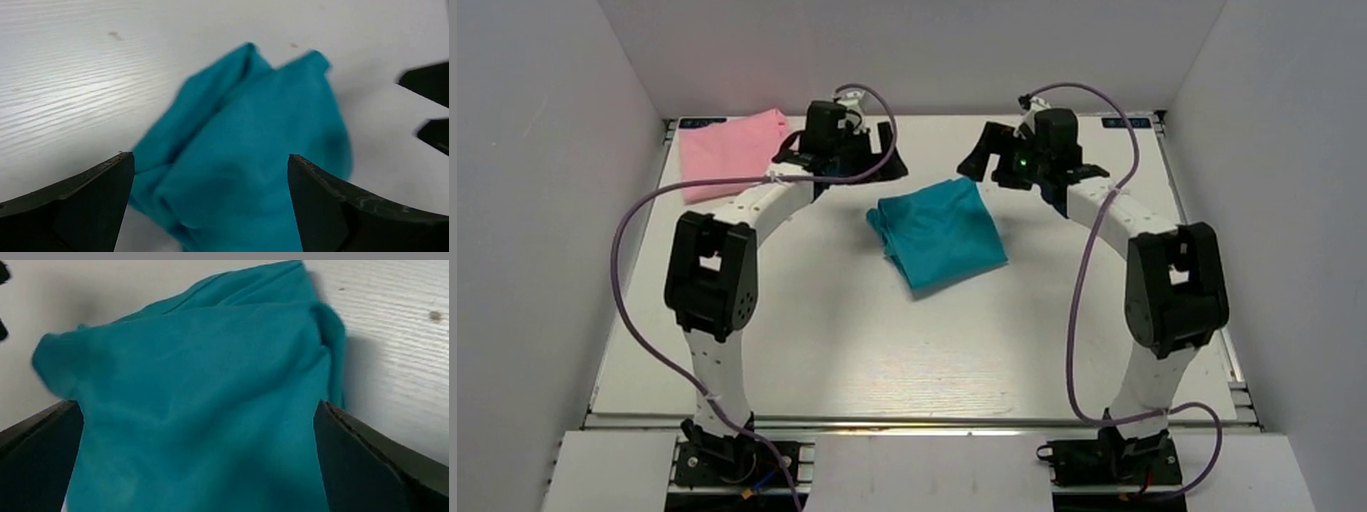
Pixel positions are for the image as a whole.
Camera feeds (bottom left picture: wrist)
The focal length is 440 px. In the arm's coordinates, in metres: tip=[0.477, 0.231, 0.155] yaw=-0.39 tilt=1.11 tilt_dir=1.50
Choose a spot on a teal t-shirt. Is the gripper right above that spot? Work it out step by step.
Teal t-shirt: pixel (204, 446)
Spot straight below the gripper: (294, 416)
Gap right in the image ~ -0.050 m
Gap up in the image ~ -0.017 m
Image right, in the arm's axes = (cos(yaw), sin(yaw)) = (cos(-0.39), sin(-0.39)) = (0.925, -0.380)
Image up, in the arm's axes = (-sin(yaw), cos(yaw)) = (0.380, 0.925)
Move = gap right * image right + gap up * image up = -0.050 * (0.925, -0.380) + (-0.017) * (0.380, 0.925) = (-0.053, 0.003) m
Goal = tip + move = (0.477, 0.231) + (-0.053, 0.003) = (0.424, 0.234) m
Length of the move = sqrt((-0.053)**2 + 0.003**2) = 0.053 m
Lined up (within 0.02 m)? 0.053 >= 0.02, so no
